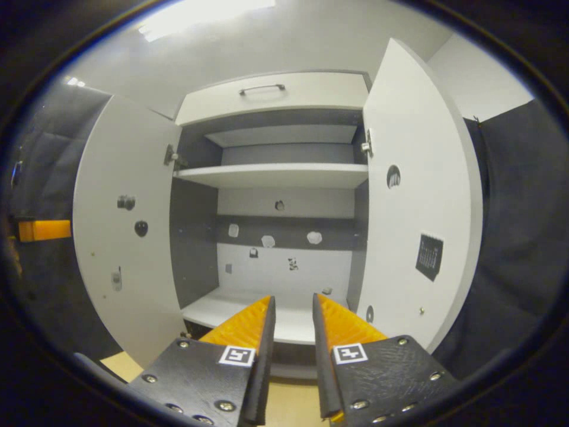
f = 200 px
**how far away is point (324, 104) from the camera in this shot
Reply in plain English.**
The camera is separated from point (324, 104) by 0.29 m.

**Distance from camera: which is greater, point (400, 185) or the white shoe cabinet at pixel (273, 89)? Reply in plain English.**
Between point (400, 185) and the white shoe cabinet at pixel (273, 89), the object deeper in the scene is the white shoe cabinet at pixel (273, 89).

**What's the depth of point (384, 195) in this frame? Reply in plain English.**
Point (384, 195) sits 0.25 m from the camera.

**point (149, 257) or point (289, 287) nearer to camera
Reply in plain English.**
In the depth comparison of point (149, 257) and point (289, 287), the closer one is point (149, 257).

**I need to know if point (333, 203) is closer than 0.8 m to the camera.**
Yes

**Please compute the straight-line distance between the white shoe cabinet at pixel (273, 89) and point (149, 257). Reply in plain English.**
The real-world distance between the white shoe cabinet at pixel (273, 89) and point (149, 257) is approximately 0.47 m.

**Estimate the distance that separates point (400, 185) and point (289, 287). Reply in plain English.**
Point (400, 185) and point (289, 287) sit about 0.51 m from each other.

